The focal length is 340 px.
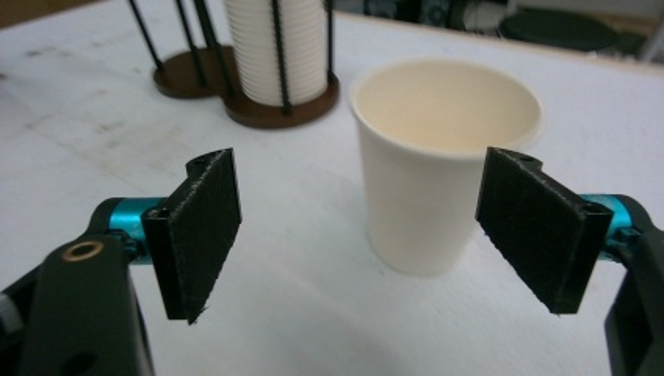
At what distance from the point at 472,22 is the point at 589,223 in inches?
96.02

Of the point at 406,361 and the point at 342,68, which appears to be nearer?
the point at 406,361

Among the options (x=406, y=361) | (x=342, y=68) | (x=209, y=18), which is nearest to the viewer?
(x=406, y=361)

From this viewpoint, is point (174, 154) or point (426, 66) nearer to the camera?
point (426, 66)

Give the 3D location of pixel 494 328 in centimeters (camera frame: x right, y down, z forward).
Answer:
(7.6, 6.6, 15.8)

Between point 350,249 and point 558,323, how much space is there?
0.11m

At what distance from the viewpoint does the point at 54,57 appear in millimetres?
416

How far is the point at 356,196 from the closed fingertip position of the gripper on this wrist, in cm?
11.1

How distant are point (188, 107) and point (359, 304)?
24.5cm

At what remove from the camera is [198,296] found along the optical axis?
0.257 ft

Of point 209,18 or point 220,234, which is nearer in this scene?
point 220,234

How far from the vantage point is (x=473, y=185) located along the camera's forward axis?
0.446 feet

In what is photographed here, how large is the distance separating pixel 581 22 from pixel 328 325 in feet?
4.11

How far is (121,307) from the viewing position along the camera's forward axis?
52mm

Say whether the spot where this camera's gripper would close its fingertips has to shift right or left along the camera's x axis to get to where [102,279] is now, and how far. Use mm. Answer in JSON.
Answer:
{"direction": "left", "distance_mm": 47}

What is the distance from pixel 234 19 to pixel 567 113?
0.28 meters

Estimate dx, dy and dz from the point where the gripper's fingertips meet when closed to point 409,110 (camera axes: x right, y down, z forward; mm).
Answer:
(30, -45, 57)

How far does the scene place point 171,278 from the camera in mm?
71

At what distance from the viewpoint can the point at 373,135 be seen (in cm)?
13.4

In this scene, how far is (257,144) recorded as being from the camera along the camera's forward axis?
0.27 m

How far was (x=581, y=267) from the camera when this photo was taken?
0.223 ft

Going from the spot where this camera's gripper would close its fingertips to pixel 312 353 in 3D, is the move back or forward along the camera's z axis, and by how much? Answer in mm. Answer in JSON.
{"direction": "forward", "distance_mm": 41}

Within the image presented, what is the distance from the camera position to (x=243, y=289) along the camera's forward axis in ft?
0.58

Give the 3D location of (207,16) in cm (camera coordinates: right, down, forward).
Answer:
(-9.4, -13.0, 25.6)

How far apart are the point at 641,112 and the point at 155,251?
1.198 ft

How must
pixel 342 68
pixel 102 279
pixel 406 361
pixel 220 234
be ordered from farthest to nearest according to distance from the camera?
pixel 342 68, pixel 406 361, pixel 220 234, pixel 102 279

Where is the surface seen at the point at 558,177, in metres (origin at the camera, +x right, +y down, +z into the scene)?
(0.152, -0.007, 0.227)
